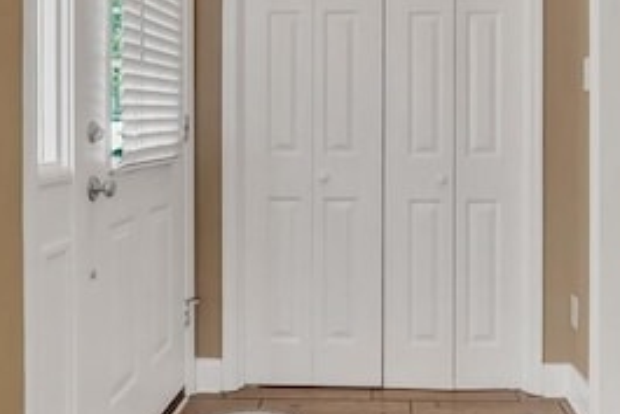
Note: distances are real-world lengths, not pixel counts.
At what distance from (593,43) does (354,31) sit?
98cm

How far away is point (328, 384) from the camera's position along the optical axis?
3.02m

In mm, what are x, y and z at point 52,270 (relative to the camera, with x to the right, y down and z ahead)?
(-628, 147, 1793)

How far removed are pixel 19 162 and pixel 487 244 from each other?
75.2 inches

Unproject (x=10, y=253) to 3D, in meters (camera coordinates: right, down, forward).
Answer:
(-0.64, 0.09, 1.56)

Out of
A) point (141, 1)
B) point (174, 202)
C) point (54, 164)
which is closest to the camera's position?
point (54, 164)

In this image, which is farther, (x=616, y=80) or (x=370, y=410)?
(x=370, y=410)

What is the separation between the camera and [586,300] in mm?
2522

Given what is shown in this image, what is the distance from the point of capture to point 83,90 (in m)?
1.88

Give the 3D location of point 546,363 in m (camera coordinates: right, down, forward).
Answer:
(0.99, 0.64, 2.81)

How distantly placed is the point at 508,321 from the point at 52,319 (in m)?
1.84

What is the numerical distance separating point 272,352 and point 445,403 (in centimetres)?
77

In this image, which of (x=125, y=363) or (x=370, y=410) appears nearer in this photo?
(x=125, y=363)

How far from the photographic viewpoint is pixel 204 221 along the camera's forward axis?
9.74ft

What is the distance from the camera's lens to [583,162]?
8.27 ft

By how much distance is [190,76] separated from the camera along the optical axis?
9.39 ft

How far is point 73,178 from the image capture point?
6.06 feet

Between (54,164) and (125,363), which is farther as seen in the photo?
(125,363)

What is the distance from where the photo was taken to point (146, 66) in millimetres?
2337

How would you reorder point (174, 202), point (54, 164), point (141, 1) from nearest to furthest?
point (54, 164) → point (141, 1) → point (174, 202)

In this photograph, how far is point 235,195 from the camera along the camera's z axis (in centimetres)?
294

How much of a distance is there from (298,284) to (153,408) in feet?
2.48

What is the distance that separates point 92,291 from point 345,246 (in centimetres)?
119
